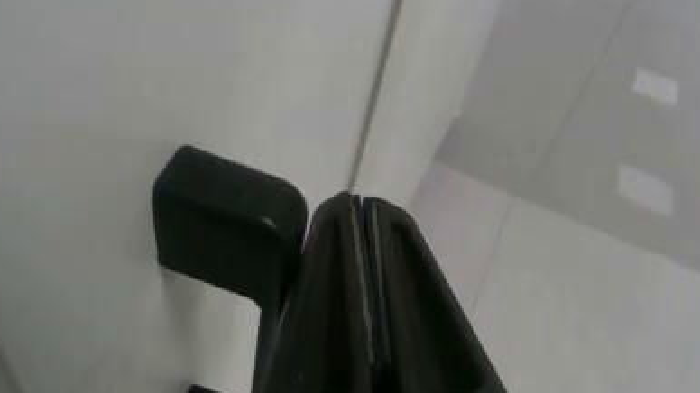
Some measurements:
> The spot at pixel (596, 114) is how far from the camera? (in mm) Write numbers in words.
one thousand fifty-two millimetres
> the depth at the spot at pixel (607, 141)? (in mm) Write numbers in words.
one thousand seventy-one millimetres
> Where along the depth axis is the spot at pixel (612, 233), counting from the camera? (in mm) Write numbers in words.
one thousand one hundred eighty-five millimetres
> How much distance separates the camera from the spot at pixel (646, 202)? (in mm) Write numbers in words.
one thousand one hundred six millimetres
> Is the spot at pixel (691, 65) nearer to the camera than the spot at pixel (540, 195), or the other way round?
the spot at pixel (691, 65)
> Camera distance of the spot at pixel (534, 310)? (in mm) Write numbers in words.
one thousand forty-three millimetres
